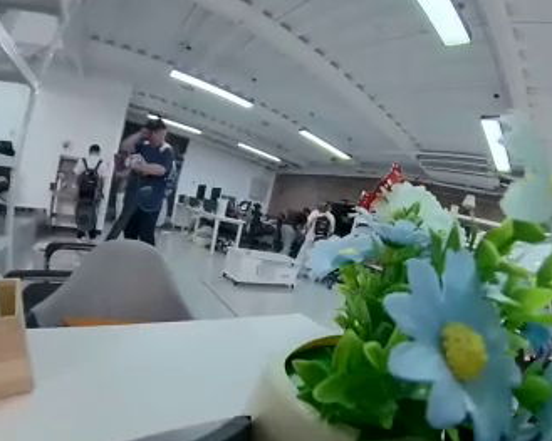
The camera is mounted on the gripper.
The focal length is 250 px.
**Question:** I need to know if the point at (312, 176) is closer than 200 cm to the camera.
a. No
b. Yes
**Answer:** a

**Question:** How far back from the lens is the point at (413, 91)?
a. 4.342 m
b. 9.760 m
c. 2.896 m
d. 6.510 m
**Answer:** c

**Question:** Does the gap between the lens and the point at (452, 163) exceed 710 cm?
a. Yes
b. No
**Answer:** b

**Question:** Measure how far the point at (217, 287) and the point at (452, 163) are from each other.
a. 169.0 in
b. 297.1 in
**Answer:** a

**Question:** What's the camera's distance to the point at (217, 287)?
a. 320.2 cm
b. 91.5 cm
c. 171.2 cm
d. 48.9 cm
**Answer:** a

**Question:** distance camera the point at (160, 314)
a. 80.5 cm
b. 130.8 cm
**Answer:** a

